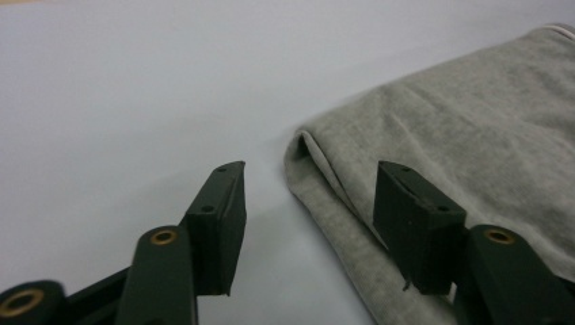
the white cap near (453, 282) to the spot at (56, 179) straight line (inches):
Not in the image.
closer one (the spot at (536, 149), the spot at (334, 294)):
spot at (334, 294)
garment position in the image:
(473, 136)
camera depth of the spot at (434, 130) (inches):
6.8
